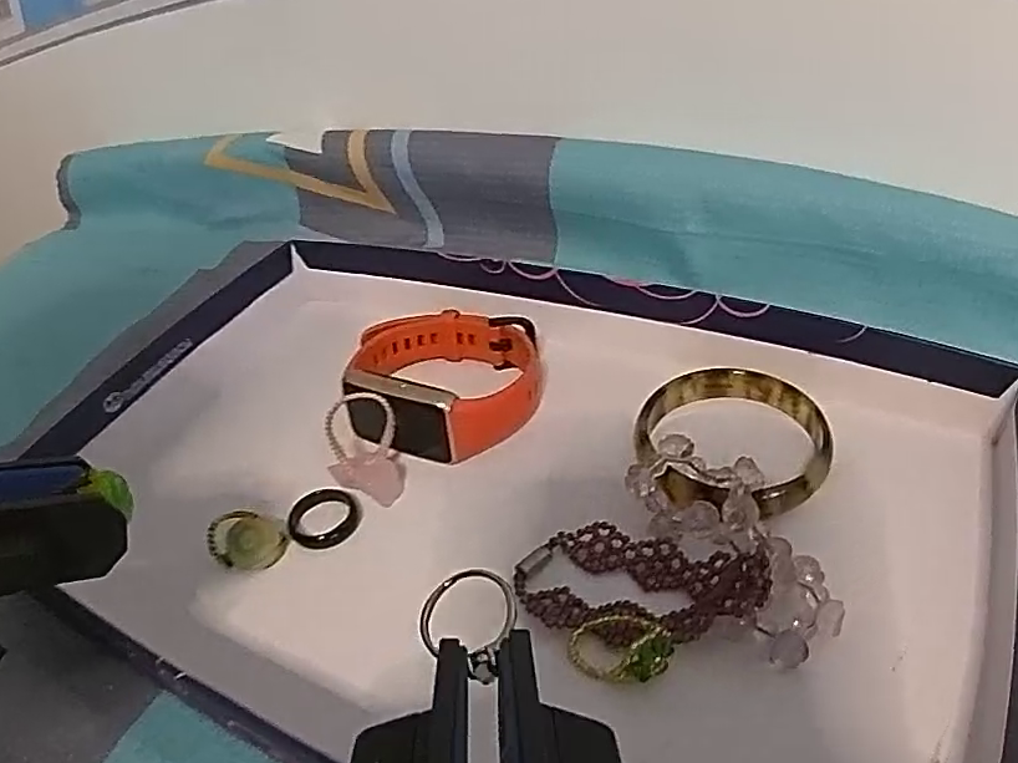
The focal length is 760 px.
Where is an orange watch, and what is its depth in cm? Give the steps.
Pixel: (447, 428)
Edge pixels: (381, 399), (542, 369)
Apparent size = sqrt((542 - 381)^2 + (399 - 369)^2) = 164 px
Physical size ≈ 5.2 cm
Depth = focal length * physical size / apparent size = 760 * 5.2 / 164 = 24.1 cm
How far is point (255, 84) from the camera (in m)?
0.407
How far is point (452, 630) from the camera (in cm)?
19.5
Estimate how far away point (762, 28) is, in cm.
25.5
